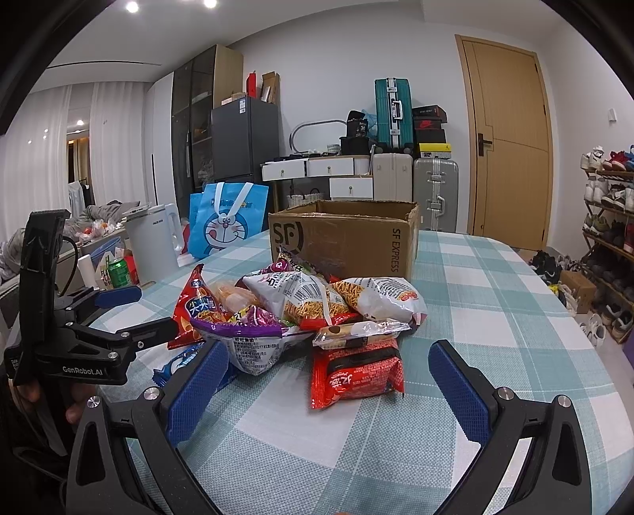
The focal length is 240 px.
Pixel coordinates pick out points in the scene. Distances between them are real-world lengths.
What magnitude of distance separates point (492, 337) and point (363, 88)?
306.1cm

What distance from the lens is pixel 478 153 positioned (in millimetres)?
2317

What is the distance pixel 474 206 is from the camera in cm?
255.1

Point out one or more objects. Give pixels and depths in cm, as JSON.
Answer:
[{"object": "red noodle packet", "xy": [356, 372], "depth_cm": 17.3}, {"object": "purple bag", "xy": [253, 337], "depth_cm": 16.8}, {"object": "white crisp bags", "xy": [317, 297], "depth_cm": 21.4}]

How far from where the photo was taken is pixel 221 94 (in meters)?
2.03

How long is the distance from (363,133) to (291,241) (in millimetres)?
2530

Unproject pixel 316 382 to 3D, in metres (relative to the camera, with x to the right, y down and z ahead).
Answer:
(-0.010, 0.086, 0.180)

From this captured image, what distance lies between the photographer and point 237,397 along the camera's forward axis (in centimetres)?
17.9

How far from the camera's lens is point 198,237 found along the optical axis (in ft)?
2.42

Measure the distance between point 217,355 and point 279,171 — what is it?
2719 millimetres

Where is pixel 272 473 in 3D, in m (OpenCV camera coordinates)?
(-0.037, 0.130, 0.116)

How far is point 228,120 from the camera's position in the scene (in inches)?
84.26

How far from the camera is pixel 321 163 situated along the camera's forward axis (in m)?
2.46

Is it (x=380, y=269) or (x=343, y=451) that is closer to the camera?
(x=343, y=451)

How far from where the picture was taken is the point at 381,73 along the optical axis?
2116 mm

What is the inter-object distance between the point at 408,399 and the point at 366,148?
2.69 meters

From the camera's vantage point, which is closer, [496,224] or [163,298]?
[163,298]

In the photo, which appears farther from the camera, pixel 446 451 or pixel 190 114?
pixel 190 114
